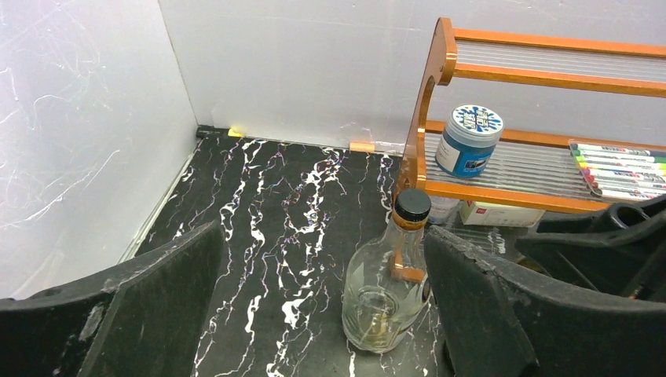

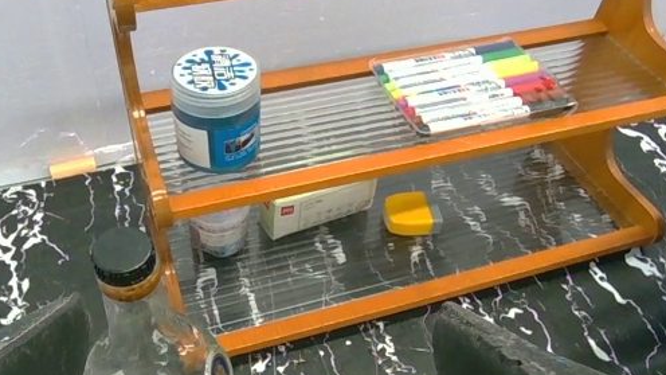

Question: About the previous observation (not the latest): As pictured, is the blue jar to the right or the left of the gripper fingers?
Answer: Right

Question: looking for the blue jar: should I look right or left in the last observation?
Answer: Left

